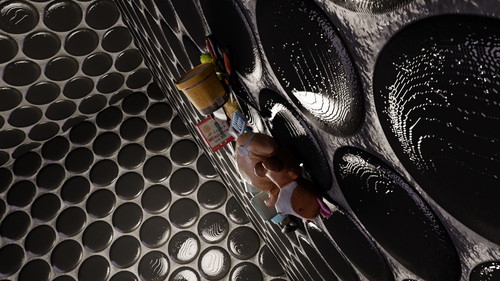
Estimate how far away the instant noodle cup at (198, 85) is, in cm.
99.2
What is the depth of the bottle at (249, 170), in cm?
108.0
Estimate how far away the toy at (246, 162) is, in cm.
100.4
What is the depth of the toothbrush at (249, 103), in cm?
95.2
